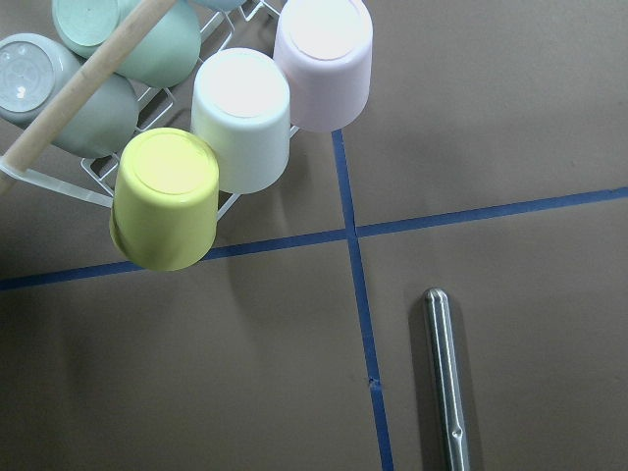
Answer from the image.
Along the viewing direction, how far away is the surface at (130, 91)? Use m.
0.348 m
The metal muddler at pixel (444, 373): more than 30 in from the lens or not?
no
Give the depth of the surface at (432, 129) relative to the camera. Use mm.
418 mm
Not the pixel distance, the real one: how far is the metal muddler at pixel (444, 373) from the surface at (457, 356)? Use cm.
2.6 cm
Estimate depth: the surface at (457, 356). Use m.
0.398 m
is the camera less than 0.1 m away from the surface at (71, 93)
no
